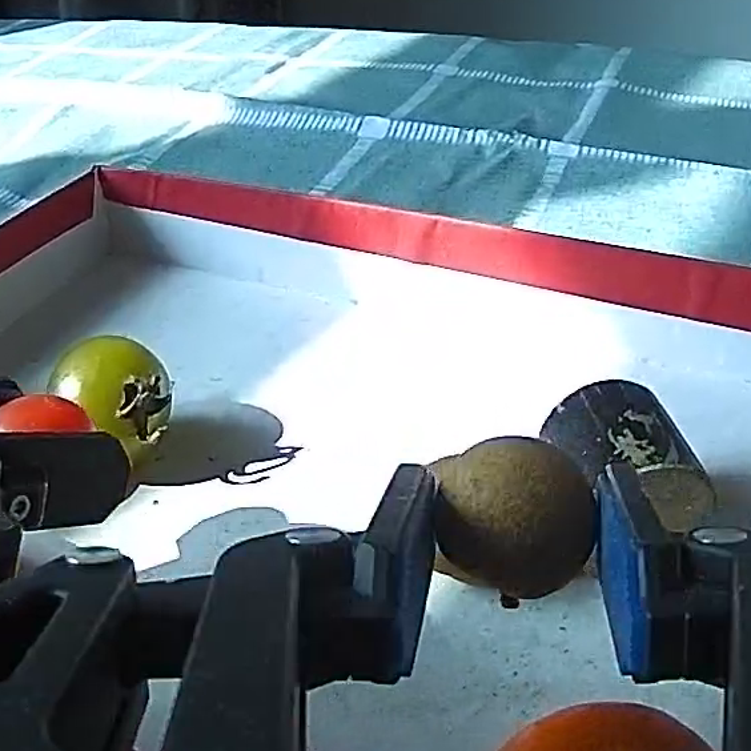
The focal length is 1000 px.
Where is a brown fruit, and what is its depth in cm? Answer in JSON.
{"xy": [519, 507], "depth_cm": 13.4}
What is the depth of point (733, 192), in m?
0.404
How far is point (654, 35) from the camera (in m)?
1.109
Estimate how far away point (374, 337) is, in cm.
30.5
